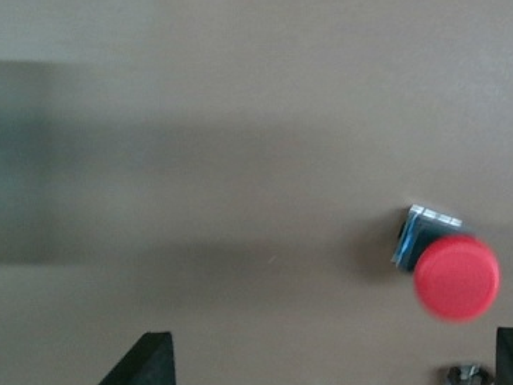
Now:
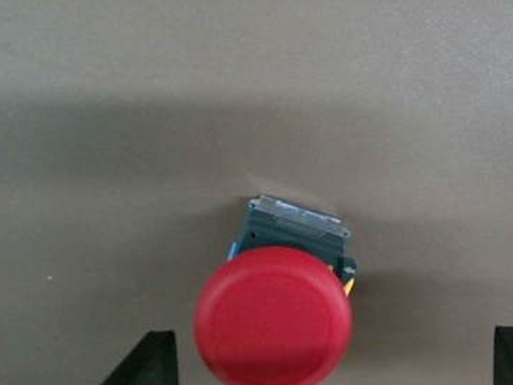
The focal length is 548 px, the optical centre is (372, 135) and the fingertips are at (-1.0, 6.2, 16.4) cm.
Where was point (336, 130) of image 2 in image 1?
[459, 161]
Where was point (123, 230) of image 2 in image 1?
[321, 230]
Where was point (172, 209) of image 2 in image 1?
[353, 216]
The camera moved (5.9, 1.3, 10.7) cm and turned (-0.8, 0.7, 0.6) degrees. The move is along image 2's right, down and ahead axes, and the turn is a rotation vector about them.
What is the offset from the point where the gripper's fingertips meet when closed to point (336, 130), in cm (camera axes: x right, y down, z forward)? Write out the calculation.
In image 1: (459, 161)
Lens distortion: small
Without the rotation = (459, 161) rotated by (0.8, -0.7, -0.6) degrees = (452, 152)
Parallax in x = 452 - 336 = 116 px
Pixels from centre = 452 - 372 = 80 px
Depth = (focal length * move right - pixels from centre * move ahead) / parallax = (548 * 5.9 - 80 * 10.7) / 116 = (3233.2 - 856) / 116 = 2377.2 / 116 = 20.5 cm
Right of the camera = (x - centre x) * depth / focal length = (336 - 372) * 20.5 / 548 = -1.3 cm
Down from the camera = (y - centre y) * depth / focal length = (130 - 135) * 20.5 / 548 = -0.2 cm
Offset = (right, down, depth) - fingertips = (-1.3, -0.2, 20.5) - (-1.0, 6.2, 16.4) = (-0.3, -6.4, 4.1) cm
Would closing now pinch that exact spot? no
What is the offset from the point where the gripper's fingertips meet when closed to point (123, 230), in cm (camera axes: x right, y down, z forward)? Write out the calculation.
In image 1: (321, 230)
Lens distortion: small
Without the rotation = (321, 230) rotated by (0.8, -0.7, -0.6) degrees = (315, 223)
Parallax in x = 315 - 123 = 192 px
Pixels from centre = 315 - 372 = -57 px
Depth = (focal length * move right - pixels from centre * move ahead) / parallax = (548 * 5.9 - (-57) * 10.7) / 192 = (3233.2 - (-609.9)) / 192 = 3843.1 / 192 = 20.0 cm
Right of the camera = (x - centre x) * depth / focal length = (123 - 372) * 20.0 / 548 = -9.1 cm
Down from the camera = (y - centre y) * depth / focal length = (230 - 135) * 20.0 / 548 = 3.5 cm
Offset = (right, down, depth) - fingertips = (-9.1, 3.5, 20.0) - (-1.0, 6.2, 16.4) = (-8.1, -2.7, 3.6) cm
Would closing now pinch that exact spot? no
